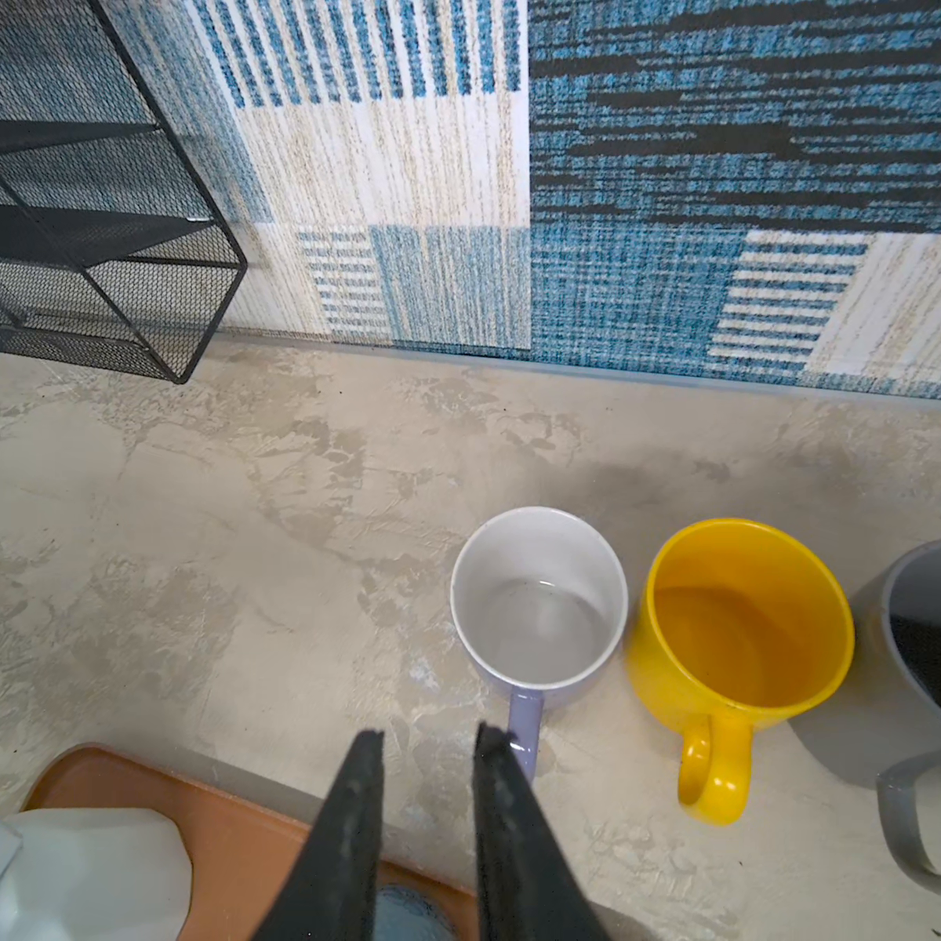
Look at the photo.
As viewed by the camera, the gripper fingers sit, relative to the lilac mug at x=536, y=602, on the left.
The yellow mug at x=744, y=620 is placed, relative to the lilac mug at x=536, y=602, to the right in this shot.
